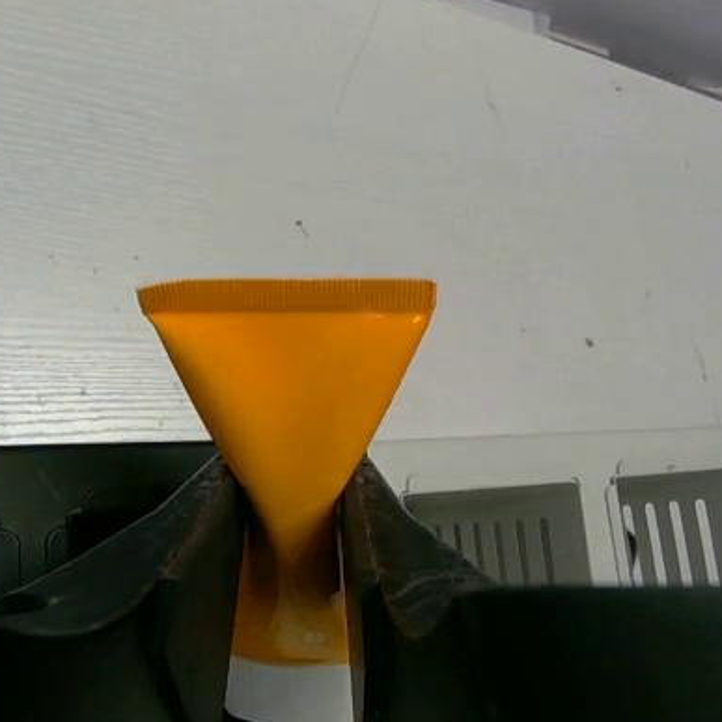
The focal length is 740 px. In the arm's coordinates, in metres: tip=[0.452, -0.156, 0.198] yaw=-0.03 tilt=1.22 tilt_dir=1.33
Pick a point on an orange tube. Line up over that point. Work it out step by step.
Orange tube: at (291, 364)
Where the gripper would land: (291, 471)
Error right in the image ≈ -0.019 m
Error up in the image ≈ 0.009 m
Image right, in the arm's axes = (cos(yaw), sin(yaw)) = (cos(-0.03), sin(-0.03)) = (1.000, -0.030)
Image up, in the arm's axes = (-sin(yaw), cos(yaw)) = (0.030, 1.000)
Move = error right · image right + error up · image up = -0.019 · (1.000, -0.030) + 0.009 · (0.030, 1.000) = (-0.019, 0.010) m
Target = tip + move = (0.452, -0.156) + (-0.019, 0.010) = (0.433, -0.146) m
Length of the move = √((-0.019)² + 0.010²) = 0.021 m
Already lined up (within 0.02 m)? 0.021 ≥ 0.02, so no
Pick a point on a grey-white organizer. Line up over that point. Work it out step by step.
Grey-white organizer: at (521, 532)
Where the gripper would land: (291, 471)
Error right in the image ≈ 0.140 m
Error up in the image ≈ 0.000 m
Image right, in the arm's axes = (cos(yaw), sin(yaw)) = (cos(-0.03), sin(-0.03)) = (1.000, -0.030)
Image up, in the arm's axes = (-sin(yaw), cos(yaw)) = (0.030, 1.000)
Move = error right · image right + error up · image up = 0.140 · (1.000, -0.030) + 0.000 · (0.030, 1.000) = (0.140, -0.004) m
Target = tip + move = (0.452, -0.156) + (0.140, -0.004) = (0.592, -0.160) m
Length of the move = √(0.140² + (-0.004)²) = 0.140 m
Already lined up (within 0.02 m)? 0.140 ≥ 0.02, so no
